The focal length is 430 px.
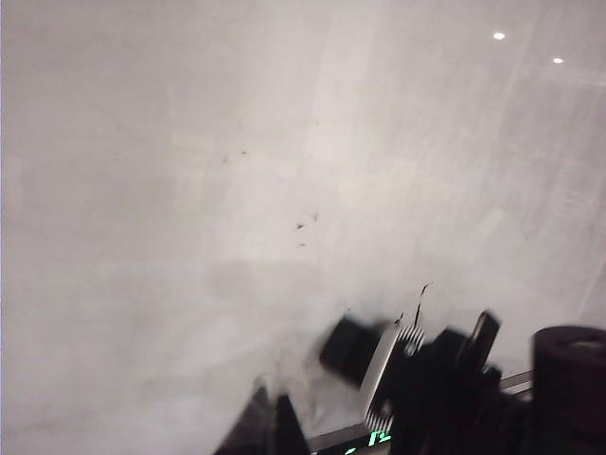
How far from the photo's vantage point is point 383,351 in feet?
1.087

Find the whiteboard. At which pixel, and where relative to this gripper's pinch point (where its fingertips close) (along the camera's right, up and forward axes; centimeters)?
(190, 190), offset (-6.3, 6.1, 16.3)

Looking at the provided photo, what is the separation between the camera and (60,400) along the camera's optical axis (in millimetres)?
270

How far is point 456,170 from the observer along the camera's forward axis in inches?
14.55

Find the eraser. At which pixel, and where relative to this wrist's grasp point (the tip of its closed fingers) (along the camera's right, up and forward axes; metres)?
(350,350), offset (0.043, -0.066, 0.271)

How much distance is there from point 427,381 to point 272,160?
20.0 centimetres

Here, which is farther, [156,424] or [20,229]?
[156,424]

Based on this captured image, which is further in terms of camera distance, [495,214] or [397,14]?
[495,214]

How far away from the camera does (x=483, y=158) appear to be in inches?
15.00

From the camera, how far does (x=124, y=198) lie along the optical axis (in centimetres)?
24.1

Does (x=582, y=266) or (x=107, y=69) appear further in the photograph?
(x=582, y=266)

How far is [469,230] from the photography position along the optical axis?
1.357ft

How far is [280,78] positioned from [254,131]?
0.035 meters

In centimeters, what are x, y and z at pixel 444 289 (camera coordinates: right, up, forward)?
(13.5, -6.2, 43.5)

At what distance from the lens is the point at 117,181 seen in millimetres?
236

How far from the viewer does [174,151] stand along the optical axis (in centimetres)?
24.4

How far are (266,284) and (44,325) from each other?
0.138 metres

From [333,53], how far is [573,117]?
286mm

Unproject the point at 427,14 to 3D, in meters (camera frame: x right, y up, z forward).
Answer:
(0.078, 0.143, 0.289)
